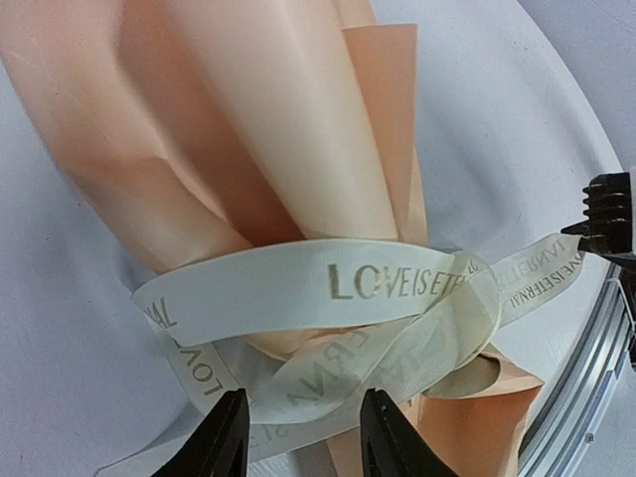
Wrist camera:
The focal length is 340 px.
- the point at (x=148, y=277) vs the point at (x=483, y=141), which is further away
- The point at (x=483, y=141).
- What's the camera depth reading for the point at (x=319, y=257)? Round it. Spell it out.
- Nine centimetres.
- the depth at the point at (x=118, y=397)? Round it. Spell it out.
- Thirteen centimetres.
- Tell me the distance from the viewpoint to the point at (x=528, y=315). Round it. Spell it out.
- Twenty-three centimetres.
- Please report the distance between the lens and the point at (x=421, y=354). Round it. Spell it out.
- Eleven centimetres.
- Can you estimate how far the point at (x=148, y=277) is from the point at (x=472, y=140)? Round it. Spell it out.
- Twenty-five centimetres.
